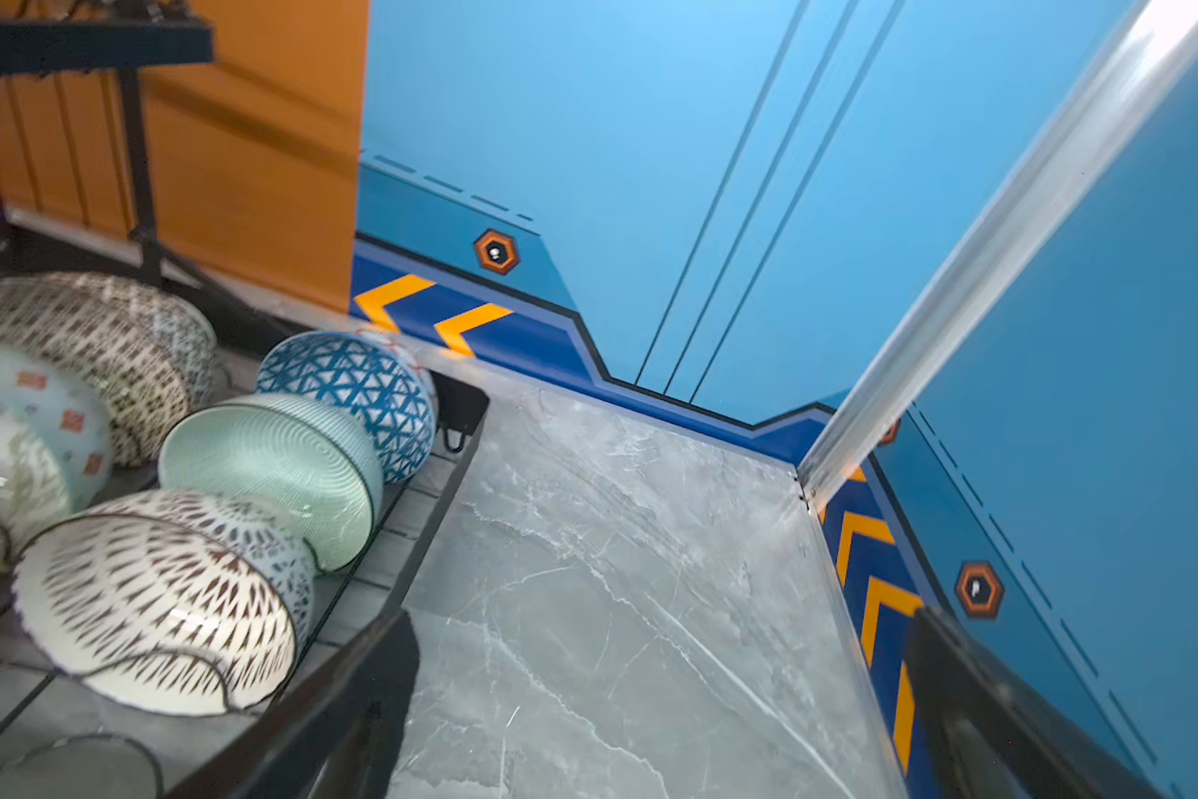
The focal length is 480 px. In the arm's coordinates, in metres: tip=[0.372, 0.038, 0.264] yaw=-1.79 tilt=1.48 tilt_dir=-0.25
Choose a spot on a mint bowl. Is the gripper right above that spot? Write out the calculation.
Mint bowl: at (273, 462)
Spot straight below the gripper: below the picture
Offset right in the picture ≈ -0.187 m
Offset up in the picture ≈ 0.176 m
Picture right, in the arm's axes = (cos(yaw), sin(yaw)) = (cos(-1.79), sin(-1.79)) = (-0.217, -0.976)
Picture up, in the arm's axes = (-sin(yaw), cos(yaw)) = (0.976, -0.217)
Move = offset right × picture right + offset up × picture up = -0.187 × (-0.217, -0.976) + 0.176 × (0.976, -0.217) = (0.212, 0.144) m
Target = tip + move = (0.372, 0.038) + (0.212, 0.144) = (0.584, 0.182) m
Length of the move = √(0.212² + 0.144²) = 0.256 m
Lined up (within 0.02 m)? 0.256 ≥ 0.02, so no
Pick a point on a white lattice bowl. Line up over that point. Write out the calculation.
White lattice bowl: at (155, 610)
Spot straight below the gripper: below the picture
Offset right in the picture ≈ -0.200 m
Offset up in the picture ≈ 0.100 m
Picture right, in the arm's axes = (cos(yaw), sin(yaw)) = (cos(-1.79), sin(-1.79)) = (-0.217, -0.976)
Picture up, in the arm's axes = (-sin(yaw), cos(yaw)) = (0.976, -0.217)
Move = offset right × picture right + offset up × picture up = -0.200 × (-0.217, -0.976) + 0.100 × (0.976, -0.217) = (0.141, 0.174) m
Target = tip + move = (0.372, 0.038) + (0.141, 0.174) = (0.513, 0.212) m
Length of the move = √(0.141² + 0.174²) = 0.224 m
Lined up before the move (within 0.02 m)? 0.224 ≥ 0.02, so no
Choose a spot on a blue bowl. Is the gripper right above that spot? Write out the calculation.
Blue bowl: at (348, 394)
Spot straight below the gripper: below the picture
Offset right in the picture ≈ -0.152 m
Offset up in the picture ≈ 0.191 m
Picture right, in the arm's axes = (cos(yaw), sin(yaw)) = (cos(-1.79), sin(-1.79)) = (-0.217, -0.976)
Picture up, in the arm's axes = (-sin(yaw), cos(yaw)) = (0.976, -0.217)
Move = offset right × picture right + offset up × picture up = -0.152 × (-0.217, -0.976) + 0.191 × (0.976, -0.217) = (0.219, 0.107) m
Target = tip + move = (0.372, 0.038) + (0.219, 0.107) = (0.591, 0.145) m
Length of the move = √(0.219² + 0.107²) = 0.244 m
Lined up (within 0.02 m)? 0.244 ≥ 0.02, so no
